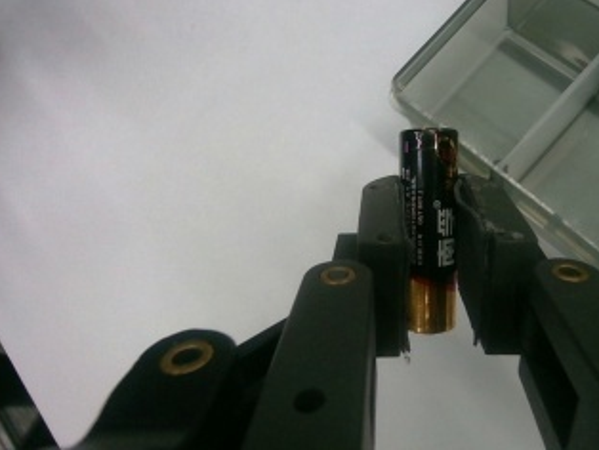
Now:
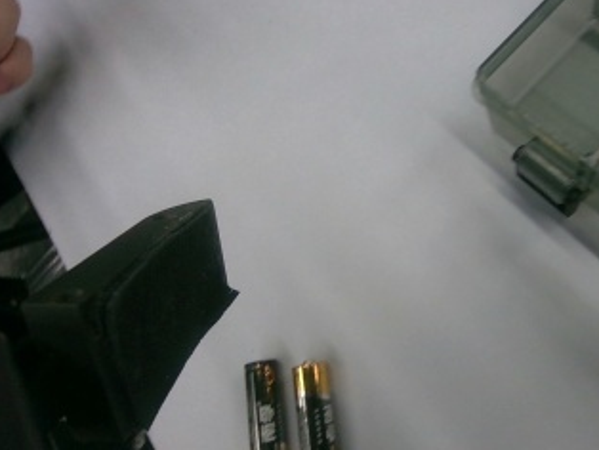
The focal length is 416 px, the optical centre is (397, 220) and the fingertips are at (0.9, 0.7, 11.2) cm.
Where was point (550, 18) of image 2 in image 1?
[463, 29]
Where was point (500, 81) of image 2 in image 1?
[419, 88]
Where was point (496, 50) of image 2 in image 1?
[414, 57]
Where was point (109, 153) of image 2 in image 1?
[18, 167]
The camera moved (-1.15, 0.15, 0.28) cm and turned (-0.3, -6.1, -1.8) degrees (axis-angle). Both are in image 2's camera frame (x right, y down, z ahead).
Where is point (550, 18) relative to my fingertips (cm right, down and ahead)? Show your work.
In image 1: (463, 29)
Lens distortion: small
With the camera's turn undone = (463, 29) rotated by (0.3, 6.1, 1.8) degrees = (516, 25)
Disparity in x = 516 - 550 = -34 px
Pixels from centre = 516 - 397 = 119 px
Depth = (focal length * move right - pixels from centre * move ahead) / disparity = (416 * (-1.15) - 119 * 0.28) / (-34) = (-478.4 - 33.32) / (-34) = -511.72 / (-34) = 15.1 cm
Right of the camera = (x - centre x) * depth / focal length = (550 - 397) * 15.1 / 416 = 5.6 cm
Down from the camera = (y - centre y) * depth / focal length = (18 - 220) * 15.1 / 416 = -7.3 cm
From the fingertips = (right, down, depth) - fingertips = (5.6, -7.3, 15.1) - (0.9, 0.7, 11.2) = (4.7, -8.0, 3.9) cm
Would the fingertips close on that exact spot? no
